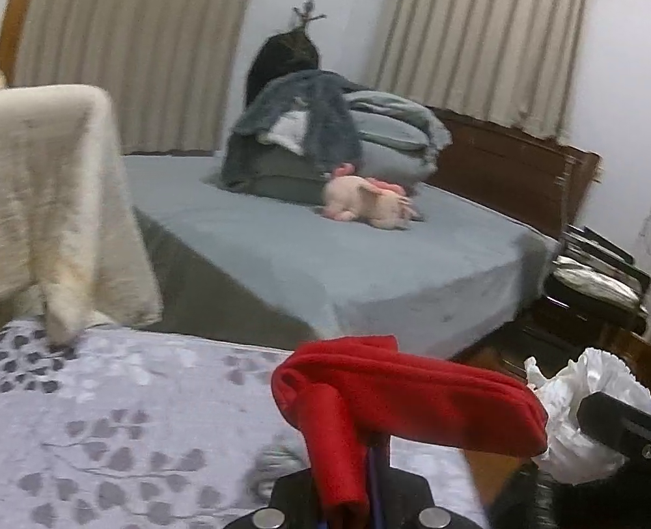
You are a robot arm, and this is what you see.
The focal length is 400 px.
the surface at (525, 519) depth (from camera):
25.8 centimeters
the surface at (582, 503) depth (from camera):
33.0 centimeters
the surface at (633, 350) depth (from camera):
185.4 centimeters
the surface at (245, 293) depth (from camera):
79.4 centimeters
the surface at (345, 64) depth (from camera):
304.5 centimeters
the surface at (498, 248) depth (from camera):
145.4 centimeters
